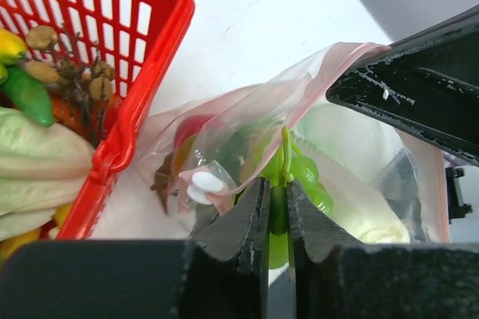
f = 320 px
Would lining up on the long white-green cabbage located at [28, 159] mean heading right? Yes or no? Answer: no
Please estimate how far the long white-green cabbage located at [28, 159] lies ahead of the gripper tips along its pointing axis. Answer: 6.8 centimetres
